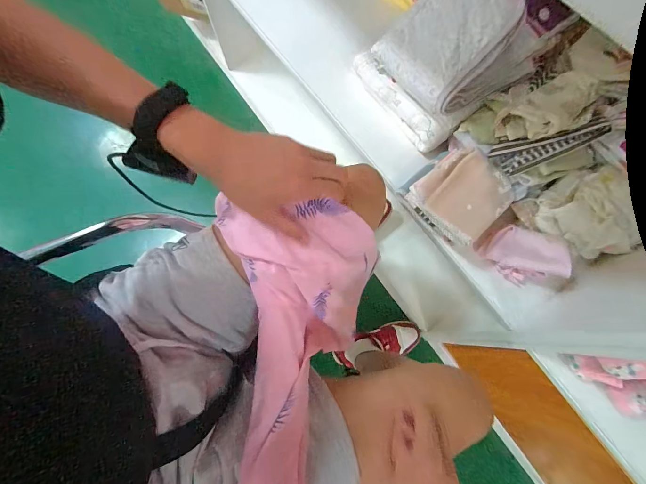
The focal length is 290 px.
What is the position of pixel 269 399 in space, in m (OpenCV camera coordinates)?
(-0.063, 0.185, 0.346)

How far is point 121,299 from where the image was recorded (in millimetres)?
381

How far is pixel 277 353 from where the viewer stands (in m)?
0.35

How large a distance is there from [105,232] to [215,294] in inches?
6.53

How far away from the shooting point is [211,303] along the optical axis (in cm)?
38.4

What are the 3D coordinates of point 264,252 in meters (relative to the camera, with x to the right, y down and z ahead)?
(-0.068, 0.012, 0.344)

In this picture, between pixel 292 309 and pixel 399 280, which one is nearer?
pixel 292 309

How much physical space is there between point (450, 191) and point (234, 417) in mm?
447

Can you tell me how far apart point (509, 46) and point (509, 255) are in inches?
12.77

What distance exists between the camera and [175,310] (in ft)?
1.23

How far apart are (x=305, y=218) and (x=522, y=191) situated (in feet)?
1.26

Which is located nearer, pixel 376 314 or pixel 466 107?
pixel 466 107

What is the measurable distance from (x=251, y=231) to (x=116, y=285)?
8.32 inches

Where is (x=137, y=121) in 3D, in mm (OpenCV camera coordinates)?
(-174, -112, 274)

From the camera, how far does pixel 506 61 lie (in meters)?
0.47

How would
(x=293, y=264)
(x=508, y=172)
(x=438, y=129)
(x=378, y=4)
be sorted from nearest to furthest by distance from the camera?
(x=293, y=264) < (x=508, y=172) < (x=438, y=129) < (x=378, y=4)

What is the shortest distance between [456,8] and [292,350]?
0.56 m

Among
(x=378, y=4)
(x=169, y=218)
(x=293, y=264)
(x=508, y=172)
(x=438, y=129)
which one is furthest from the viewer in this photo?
(x=378, y=4)

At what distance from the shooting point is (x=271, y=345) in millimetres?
355

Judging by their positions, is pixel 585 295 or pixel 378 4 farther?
pixel 378 4

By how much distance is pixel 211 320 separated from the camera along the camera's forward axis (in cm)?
39.7

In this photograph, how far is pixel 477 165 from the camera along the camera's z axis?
0.46 metres

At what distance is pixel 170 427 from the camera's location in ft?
1.07
